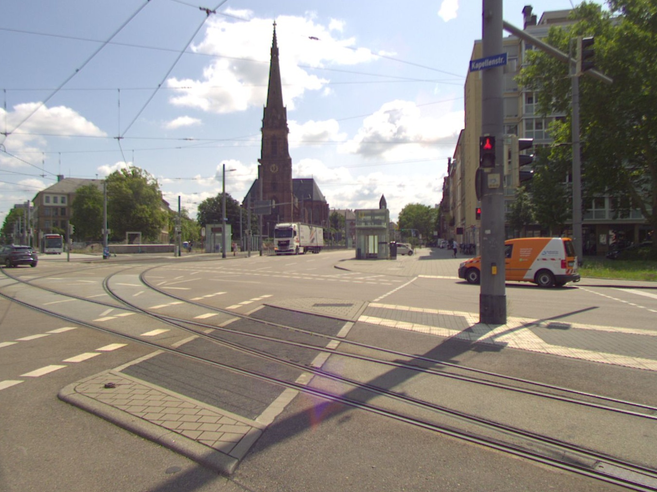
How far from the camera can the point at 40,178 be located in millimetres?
28196

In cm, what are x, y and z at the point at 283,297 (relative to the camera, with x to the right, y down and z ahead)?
(-132, 146, 1422)

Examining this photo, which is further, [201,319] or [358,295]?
[358,295]

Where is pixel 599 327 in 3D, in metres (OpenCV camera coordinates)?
(4.84, 1.41, 8.81)

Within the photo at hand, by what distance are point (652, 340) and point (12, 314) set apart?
13.0 meters

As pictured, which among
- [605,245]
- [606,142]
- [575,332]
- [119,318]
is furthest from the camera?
[605,245]

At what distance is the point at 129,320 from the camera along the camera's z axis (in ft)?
33.3

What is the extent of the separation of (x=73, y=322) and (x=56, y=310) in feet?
8.04

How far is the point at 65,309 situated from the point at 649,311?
14143mm

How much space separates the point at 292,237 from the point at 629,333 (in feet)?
164

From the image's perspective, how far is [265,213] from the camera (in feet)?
178

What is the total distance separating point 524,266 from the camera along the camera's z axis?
1782cm

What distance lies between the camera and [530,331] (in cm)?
836

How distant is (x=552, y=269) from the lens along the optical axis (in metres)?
17.1

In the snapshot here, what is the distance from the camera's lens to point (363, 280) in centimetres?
2379

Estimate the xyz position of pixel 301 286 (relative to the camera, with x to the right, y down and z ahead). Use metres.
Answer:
(-1.04, 1.54, 18.84)

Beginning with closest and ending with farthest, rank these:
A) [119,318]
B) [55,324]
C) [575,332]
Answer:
[575,332], [55,324], [119,318]

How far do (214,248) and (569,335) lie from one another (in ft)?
222

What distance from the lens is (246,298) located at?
47.6 ft

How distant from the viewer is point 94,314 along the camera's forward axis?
443 inches

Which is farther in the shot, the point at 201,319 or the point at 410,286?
the point at 410,286

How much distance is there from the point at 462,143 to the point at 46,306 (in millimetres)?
68410

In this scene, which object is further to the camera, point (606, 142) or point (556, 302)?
point (606, 142)
